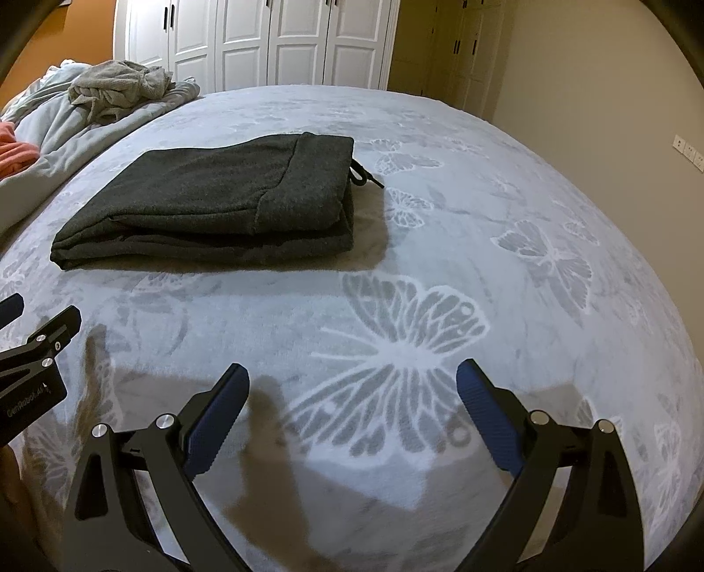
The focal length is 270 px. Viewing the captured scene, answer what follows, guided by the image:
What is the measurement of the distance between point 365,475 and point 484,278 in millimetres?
156

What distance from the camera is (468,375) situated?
0.329ft

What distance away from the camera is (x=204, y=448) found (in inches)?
2.61

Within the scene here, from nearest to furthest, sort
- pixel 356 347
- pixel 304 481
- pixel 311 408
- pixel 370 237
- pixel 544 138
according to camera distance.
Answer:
pixel 304 481, pixel 311 408, pixel 356 347, pixel 370 237, pixel 544 138

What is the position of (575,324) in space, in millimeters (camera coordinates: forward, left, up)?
(160, -181, -29)

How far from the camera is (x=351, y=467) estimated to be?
95 millimetres

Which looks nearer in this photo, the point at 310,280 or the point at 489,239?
the point at 310,280

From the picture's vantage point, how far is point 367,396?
4.68 inches

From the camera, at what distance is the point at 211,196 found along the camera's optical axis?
159 mm

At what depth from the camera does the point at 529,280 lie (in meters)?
0.189

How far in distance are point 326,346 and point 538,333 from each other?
0.143 meters

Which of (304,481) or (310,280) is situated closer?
(304,481)

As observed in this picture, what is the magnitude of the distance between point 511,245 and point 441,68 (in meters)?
3.936

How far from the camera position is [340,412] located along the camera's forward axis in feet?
0.368

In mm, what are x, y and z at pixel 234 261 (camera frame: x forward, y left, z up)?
(168, 77, 17)

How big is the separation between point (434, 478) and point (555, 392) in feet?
0.312

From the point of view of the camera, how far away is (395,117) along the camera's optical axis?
1.861 ft

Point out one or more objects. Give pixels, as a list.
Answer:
- black drawstring [363,176]
